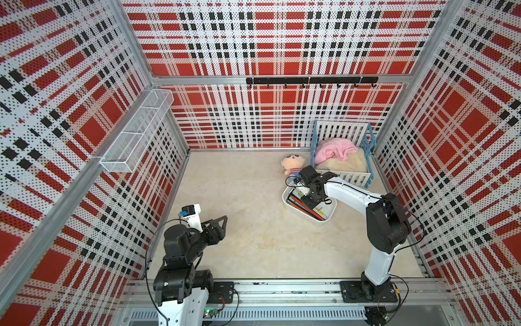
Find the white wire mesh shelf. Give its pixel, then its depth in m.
(123, 156), 0.695 m
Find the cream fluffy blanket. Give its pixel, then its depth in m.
(327, 150), 1.021 m
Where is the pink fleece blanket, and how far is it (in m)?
(327, 147), 1.009 m
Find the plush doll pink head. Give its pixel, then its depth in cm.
(294, 161), 106.7 cm
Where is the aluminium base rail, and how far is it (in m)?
(235, 303), 0.723 m
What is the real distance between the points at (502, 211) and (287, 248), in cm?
70.4
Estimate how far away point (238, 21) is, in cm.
75.3
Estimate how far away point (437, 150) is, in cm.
80.7
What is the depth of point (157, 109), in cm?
79.8
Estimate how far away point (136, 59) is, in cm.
82.1
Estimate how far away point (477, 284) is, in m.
0.651
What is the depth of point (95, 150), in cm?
63.7
